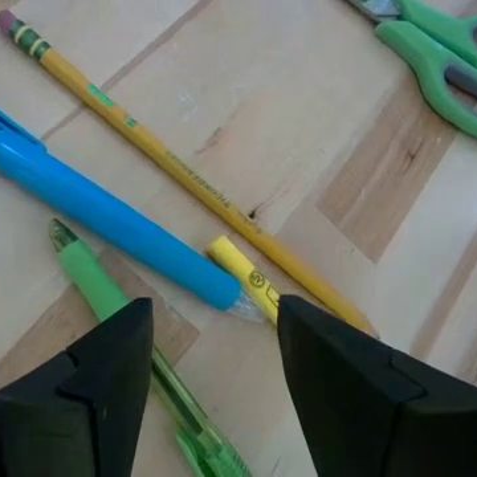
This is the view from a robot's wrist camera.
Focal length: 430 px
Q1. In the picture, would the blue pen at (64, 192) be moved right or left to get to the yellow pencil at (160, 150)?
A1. right

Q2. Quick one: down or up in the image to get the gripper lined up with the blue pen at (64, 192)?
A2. up

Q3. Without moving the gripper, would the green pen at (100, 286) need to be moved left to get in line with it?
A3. no

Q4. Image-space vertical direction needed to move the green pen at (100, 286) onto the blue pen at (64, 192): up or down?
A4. up

